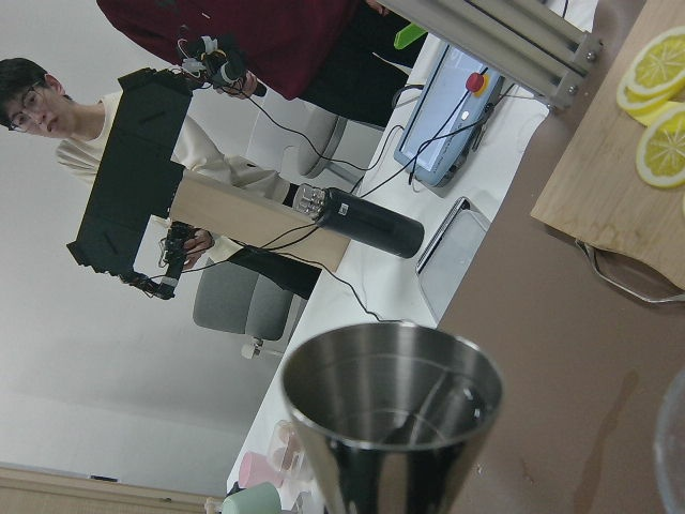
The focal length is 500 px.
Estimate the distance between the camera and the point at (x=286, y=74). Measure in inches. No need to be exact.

55 in or so.

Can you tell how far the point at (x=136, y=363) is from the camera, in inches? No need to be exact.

Approximately 97 in.

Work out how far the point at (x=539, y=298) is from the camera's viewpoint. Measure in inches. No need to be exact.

Estimated at 17 in.

